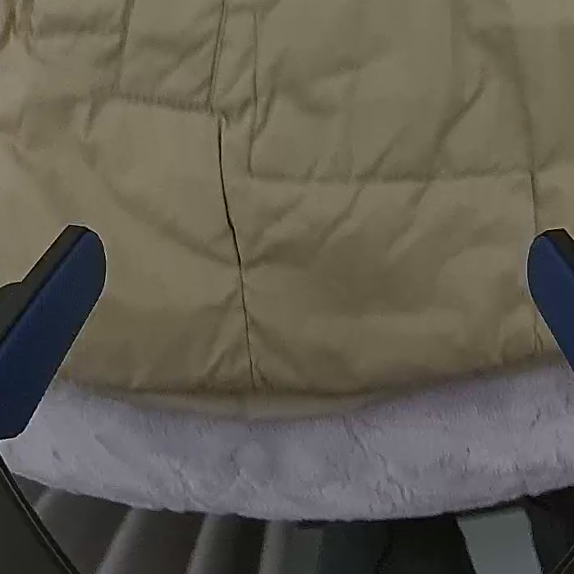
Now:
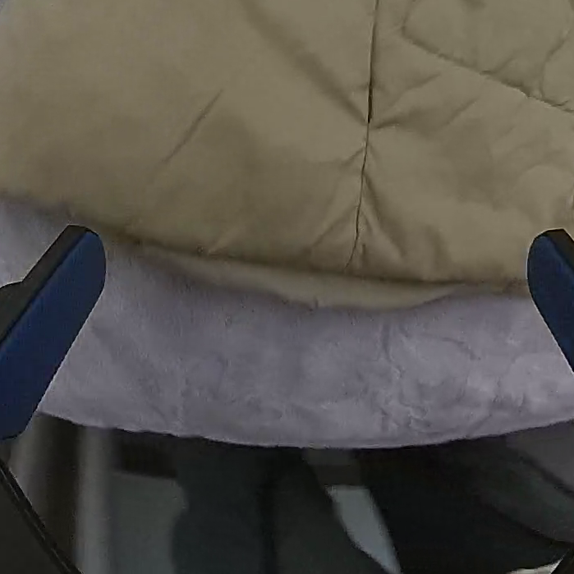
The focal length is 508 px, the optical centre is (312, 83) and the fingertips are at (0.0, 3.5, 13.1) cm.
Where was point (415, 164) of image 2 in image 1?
[296, 291]
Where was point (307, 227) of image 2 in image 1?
[197, 365]
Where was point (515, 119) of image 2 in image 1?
[412, 214]
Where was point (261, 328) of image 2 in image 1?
[227, 433]
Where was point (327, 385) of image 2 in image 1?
[306, 475]
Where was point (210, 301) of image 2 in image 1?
[172, 416]
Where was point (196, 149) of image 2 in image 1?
[95, 321]
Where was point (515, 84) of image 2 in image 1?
[403, 176]
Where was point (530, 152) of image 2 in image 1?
[447, 240]
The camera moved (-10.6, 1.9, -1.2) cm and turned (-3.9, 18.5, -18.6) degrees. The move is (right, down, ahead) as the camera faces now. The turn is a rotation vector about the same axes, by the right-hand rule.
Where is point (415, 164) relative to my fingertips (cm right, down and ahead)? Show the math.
In image 1: (296, 291)
Lens distortion: significant, but it mostly cancels in the depth
Without the rotation = (296, 291) rotated by (3.9, -18.5, 18.6) degrees = (63, 224)
Parallax in x = 63 - 415 = -352 px
Pixels from centre = 63 - 312 = -249 px
Depth = (focal length × move right - pixels from centre × move ahead) / parallax = (508 × (-10.6) - (-249) × (-1.2)) / (-352) = (-5384.8 - 298.8) / (-352) = -5683.6 / (-352) = 16.1 cm
Right of the camera = (x - centre x) × depth / focal length = (415 - 312) × 16.1 / 508 = 3.3 cm
Down from the camera = (y - centre y) × depth / focal length = (164 - 83) × 16.1 / 508 = 2.6 cm
Offset = (right, down, depth) - fingertips = (3.3, 2.6, 16.1) - (0.0, 3.5, 13.1) = (3.3, -0.9, 3.0) cm
Is that point where the fingertips would close? no
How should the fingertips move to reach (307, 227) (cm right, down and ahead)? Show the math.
In image 1: (197, 365)
Lens distortion: too large to triangulate
Depth by eye ≈ 14.1 cm
Right of the camera = (x - centre x) × depth / focal length = (307 - 312) × 14.1 / 508 = -0.1 cm
Down from the camera = (y - centre y) × depth / focal length = (227 - 83) × 14.1 / 508 = 4.0 cm
Offset = (right, down, depth) - fingertips = (-0.1, 4.0, 14.1) - (0.0, 3.5, 13.1) = (-0.1, 0.5, 1.0) cm
Is that point where the fingertips would close? maybe
